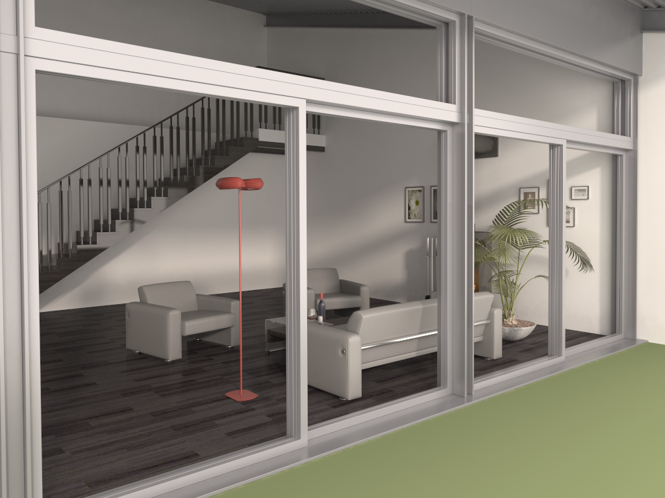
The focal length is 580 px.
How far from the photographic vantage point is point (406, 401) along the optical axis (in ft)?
14.3

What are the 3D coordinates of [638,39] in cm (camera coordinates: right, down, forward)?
(347, -213, 654)

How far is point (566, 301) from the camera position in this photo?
7386 millimetres

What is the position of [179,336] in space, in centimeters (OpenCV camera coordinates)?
(-155, 111, 583)

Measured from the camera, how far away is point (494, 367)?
555 centimetres

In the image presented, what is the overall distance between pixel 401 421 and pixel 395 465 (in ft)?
2.21

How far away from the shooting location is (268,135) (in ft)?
33.6

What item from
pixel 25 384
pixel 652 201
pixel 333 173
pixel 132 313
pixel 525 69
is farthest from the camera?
pixel 333 173

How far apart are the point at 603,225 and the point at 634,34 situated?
2.22 meters

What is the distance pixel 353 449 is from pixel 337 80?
8.24 meters

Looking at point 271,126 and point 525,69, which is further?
point 271,126

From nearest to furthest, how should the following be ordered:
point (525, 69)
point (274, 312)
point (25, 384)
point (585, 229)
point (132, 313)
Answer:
point (25, 384) < point (132, 313) < point (585, 229) < point (525, 69) < point (274, 312)

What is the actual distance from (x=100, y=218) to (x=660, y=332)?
7.47m

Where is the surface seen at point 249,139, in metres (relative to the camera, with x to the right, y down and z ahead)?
(-1.45, -1.51, 10.00)

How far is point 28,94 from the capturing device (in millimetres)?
2601

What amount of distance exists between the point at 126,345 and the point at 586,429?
181 inches

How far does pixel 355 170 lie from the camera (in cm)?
1043

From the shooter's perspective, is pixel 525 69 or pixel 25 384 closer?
pixel 25 384

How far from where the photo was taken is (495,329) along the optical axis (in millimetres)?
5762

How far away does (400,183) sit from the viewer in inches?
377

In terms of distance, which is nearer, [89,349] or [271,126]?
[89,349]

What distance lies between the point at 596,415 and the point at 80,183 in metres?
7.13

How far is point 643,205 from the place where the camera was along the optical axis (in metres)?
6.64
